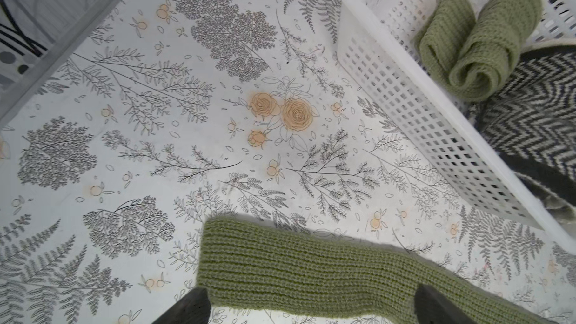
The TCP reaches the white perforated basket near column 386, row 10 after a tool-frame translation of 11.4 cm right, 14.6 cm up and 31.8 cm forward.
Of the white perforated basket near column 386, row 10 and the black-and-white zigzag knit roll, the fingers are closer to the black-and-white zigzag knit roll.
